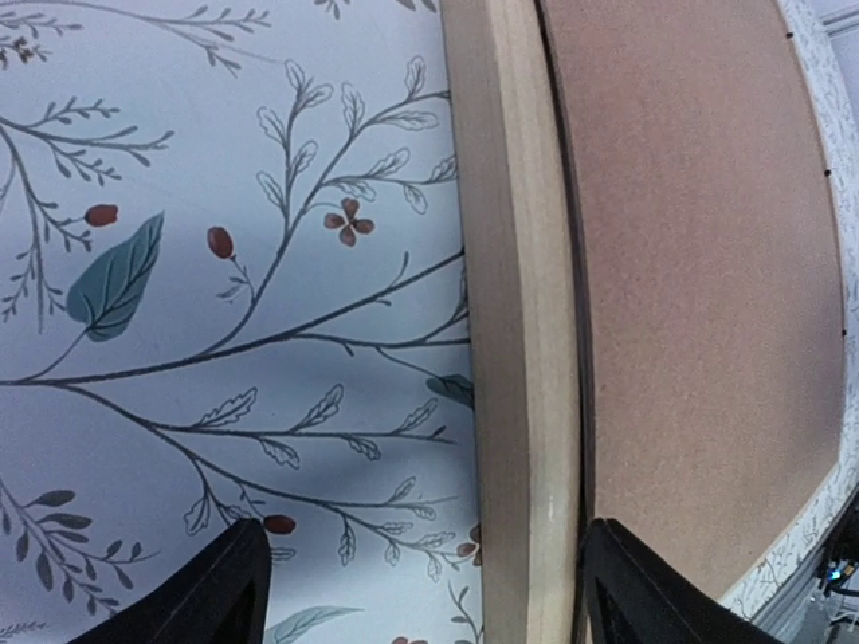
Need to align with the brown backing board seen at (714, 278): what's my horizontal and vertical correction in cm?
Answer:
right: 11.1 / up: 3.5
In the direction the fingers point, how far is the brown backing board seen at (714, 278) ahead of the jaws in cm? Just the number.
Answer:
8.2
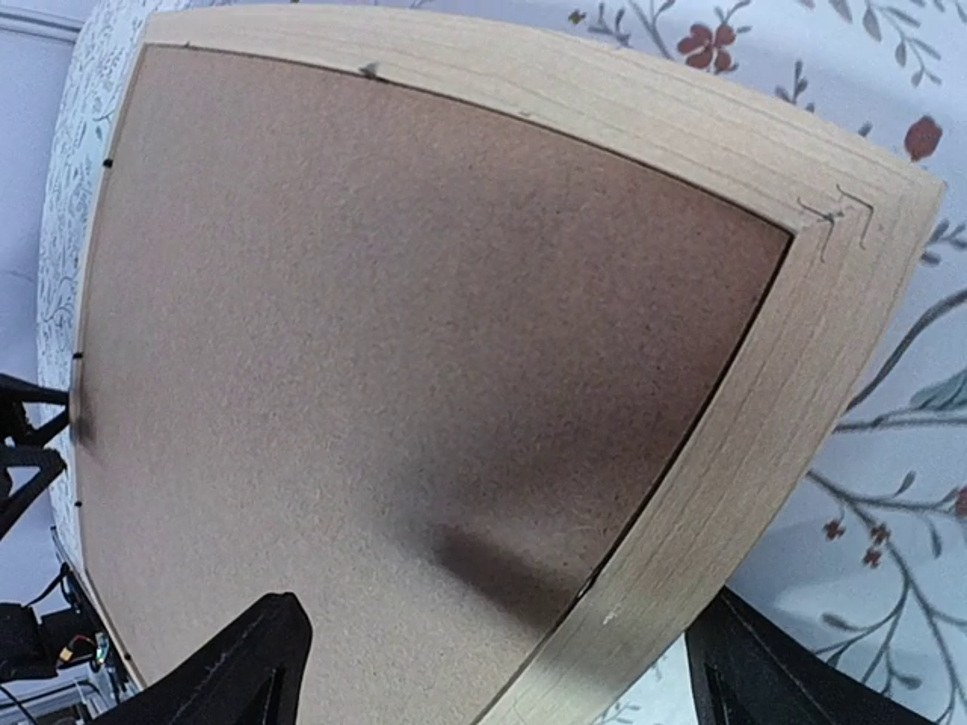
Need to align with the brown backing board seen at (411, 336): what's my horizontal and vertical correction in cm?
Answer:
left: 1.8 / up: 4.3
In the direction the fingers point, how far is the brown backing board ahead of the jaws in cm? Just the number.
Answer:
4.4
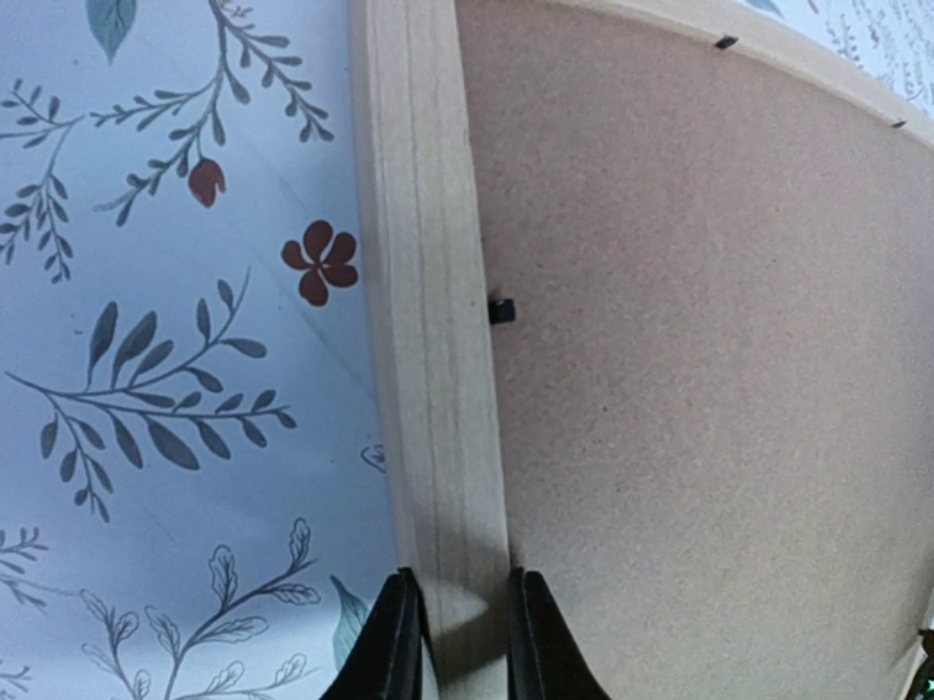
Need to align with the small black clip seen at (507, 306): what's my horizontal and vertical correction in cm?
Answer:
right: 0.9 / up: 4.8
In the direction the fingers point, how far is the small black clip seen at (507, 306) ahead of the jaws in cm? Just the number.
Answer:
3.8
